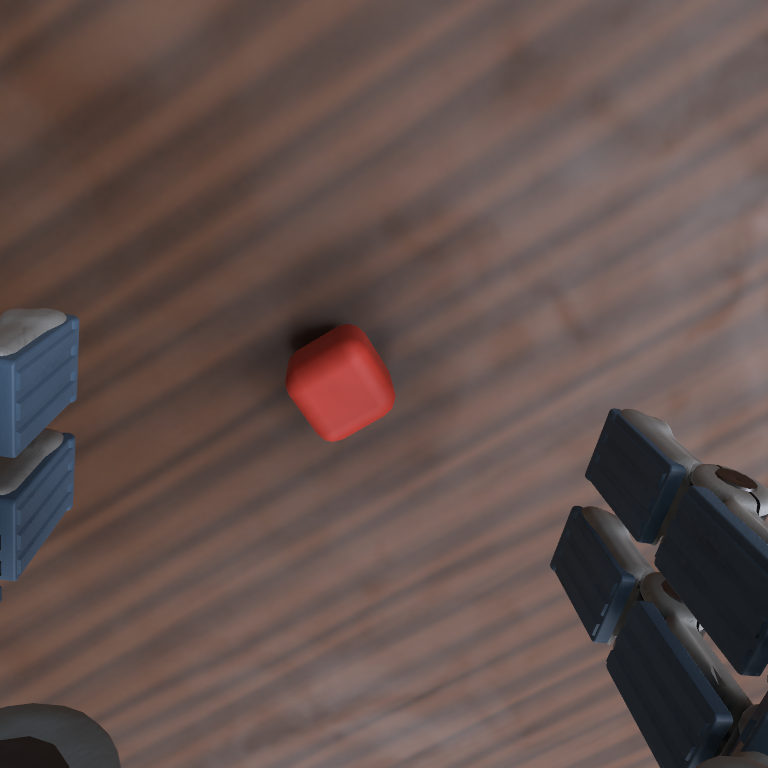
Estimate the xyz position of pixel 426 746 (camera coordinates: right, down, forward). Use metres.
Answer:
(0.018, 0.153, 0.261)

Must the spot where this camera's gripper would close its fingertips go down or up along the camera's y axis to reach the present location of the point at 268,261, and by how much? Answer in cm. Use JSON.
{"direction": "up", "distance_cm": 5.2}

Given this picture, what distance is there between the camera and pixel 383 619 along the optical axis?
232 millimetres

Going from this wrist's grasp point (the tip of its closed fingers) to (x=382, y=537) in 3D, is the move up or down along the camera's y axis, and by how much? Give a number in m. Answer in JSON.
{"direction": "down", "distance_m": 0.037}

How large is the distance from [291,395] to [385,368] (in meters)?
0.03

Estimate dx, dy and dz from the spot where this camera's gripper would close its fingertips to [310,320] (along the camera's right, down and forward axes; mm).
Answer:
(-12, -36, 37)

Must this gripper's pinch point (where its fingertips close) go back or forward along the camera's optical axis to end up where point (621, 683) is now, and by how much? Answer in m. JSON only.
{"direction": "back", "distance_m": 0.021}

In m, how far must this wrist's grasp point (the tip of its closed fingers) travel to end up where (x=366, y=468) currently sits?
0.06

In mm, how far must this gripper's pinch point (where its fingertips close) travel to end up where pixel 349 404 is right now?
25

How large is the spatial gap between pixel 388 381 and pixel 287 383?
0.092ft

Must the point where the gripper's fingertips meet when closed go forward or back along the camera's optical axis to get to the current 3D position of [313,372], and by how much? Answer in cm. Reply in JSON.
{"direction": "forward", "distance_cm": 1.9}

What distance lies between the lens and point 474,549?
0.732 feet

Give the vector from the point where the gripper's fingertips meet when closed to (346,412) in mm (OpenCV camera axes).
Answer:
(-1, -9, 23)

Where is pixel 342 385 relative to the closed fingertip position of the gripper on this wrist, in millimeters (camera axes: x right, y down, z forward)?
(-2, -16, 20)

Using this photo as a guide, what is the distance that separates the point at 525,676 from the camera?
0.25m

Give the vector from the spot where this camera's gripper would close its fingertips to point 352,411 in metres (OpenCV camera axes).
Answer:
(0.001, -0.009, 0.023)

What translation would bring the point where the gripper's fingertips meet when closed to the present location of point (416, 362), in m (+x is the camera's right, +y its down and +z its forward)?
(0.020, -0.024, 0.045)

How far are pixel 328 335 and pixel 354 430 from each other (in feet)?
0.09

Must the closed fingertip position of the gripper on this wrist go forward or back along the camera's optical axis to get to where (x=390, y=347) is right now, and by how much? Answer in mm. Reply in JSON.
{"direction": "forward", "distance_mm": 43}

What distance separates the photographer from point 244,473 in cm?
20.3
